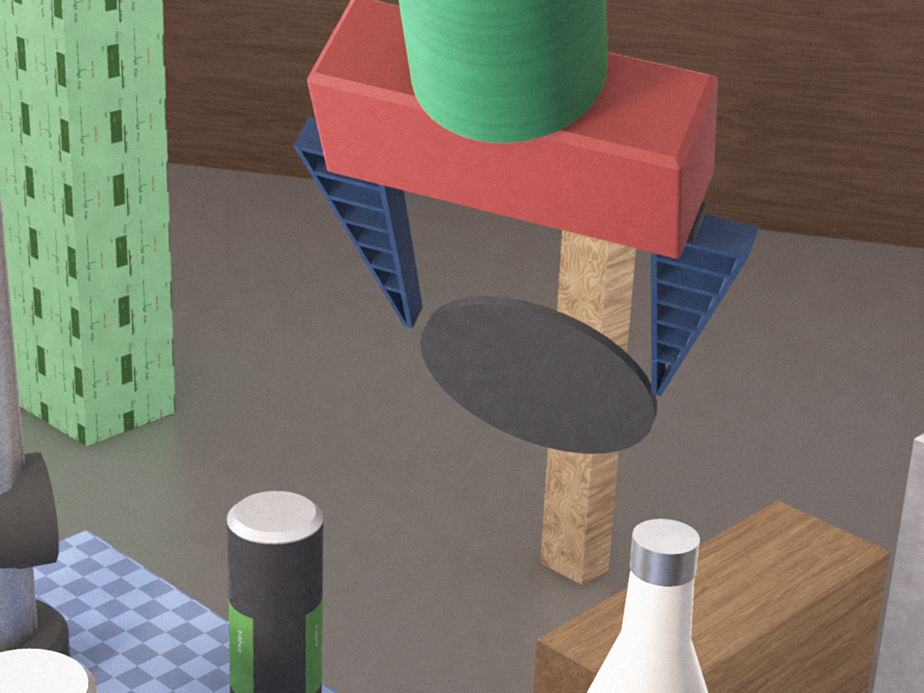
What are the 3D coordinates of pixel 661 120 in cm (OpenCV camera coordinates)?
(6.5, -7.3, 60.1)

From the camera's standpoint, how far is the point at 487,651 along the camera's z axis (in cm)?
265.6

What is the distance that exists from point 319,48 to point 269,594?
3.31 meters

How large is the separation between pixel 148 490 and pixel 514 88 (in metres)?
2.53

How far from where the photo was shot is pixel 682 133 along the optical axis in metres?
0.60

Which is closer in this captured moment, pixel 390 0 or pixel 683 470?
pixel 683 470

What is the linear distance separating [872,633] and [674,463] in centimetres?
73.7

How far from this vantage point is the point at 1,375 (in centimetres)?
101.2

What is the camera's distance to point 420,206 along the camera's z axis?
4.23 meters

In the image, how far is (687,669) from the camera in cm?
84.8

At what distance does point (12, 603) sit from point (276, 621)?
15.6 centimetres

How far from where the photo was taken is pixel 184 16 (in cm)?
426.5

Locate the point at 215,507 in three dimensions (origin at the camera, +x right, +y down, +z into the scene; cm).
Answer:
(-39.6, 25.8, 299.1)

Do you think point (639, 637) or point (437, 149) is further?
point (639, 637)

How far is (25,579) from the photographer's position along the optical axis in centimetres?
106.2

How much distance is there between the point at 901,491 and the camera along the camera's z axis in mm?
3124

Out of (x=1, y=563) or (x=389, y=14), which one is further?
(x=1, y=563)
